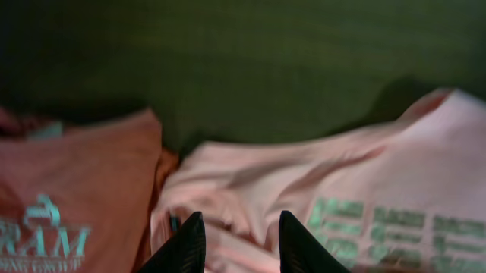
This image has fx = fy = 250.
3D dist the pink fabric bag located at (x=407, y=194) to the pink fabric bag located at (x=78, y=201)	36.7 cm
